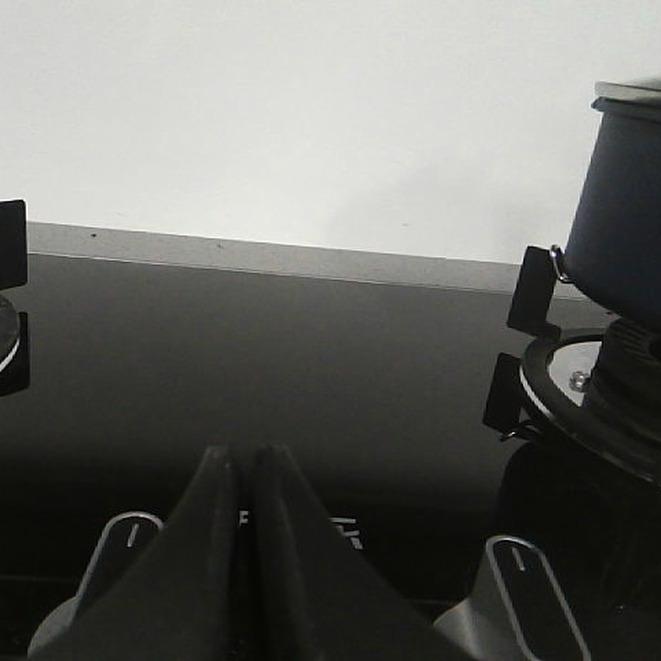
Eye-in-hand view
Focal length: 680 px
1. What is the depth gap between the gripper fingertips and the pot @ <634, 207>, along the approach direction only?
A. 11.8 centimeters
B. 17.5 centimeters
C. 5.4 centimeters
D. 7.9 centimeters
B. 17.5 centimeters
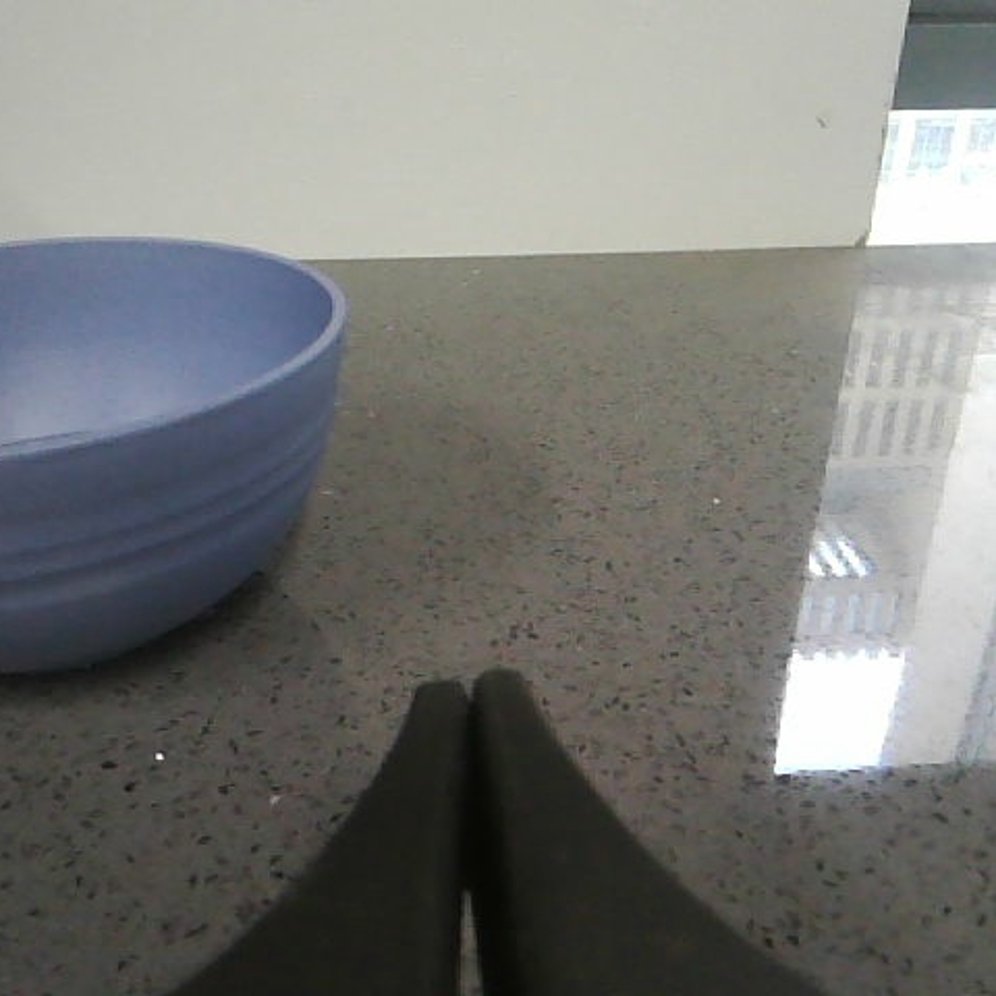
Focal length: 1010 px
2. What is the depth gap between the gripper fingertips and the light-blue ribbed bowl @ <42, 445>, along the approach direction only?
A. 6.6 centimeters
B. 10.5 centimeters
A. 6.6 centimeters
